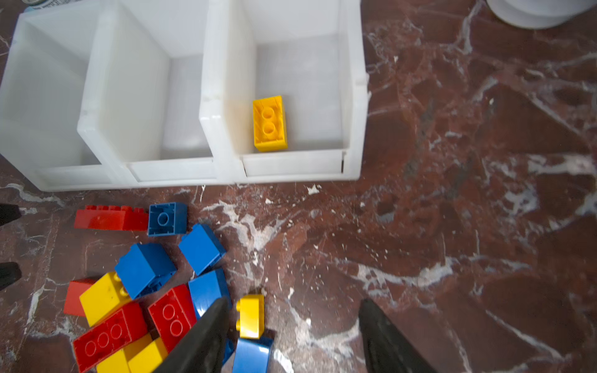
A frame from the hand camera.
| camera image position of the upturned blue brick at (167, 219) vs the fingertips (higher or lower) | higher |
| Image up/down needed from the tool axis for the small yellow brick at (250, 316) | down |
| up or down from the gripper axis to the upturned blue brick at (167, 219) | down |
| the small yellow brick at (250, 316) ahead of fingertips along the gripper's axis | 7 cm |
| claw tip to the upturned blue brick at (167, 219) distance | 20 cm |
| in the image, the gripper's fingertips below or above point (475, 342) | above |
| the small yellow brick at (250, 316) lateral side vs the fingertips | left |
